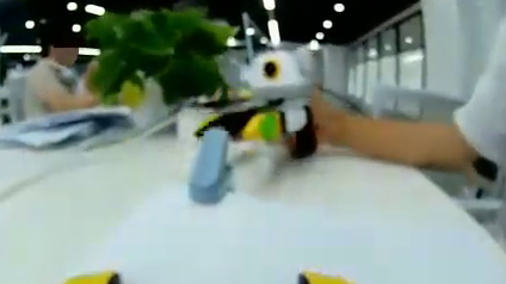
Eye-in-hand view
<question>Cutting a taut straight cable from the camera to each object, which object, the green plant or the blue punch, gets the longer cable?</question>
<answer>The green plant.</answer>
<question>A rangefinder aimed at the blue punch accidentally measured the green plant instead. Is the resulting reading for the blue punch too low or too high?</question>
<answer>Too high.</answer>
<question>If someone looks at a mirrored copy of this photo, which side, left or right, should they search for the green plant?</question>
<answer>Right.</answer>
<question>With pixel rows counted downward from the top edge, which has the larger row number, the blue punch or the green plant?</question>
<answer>The blue punch.</answer>
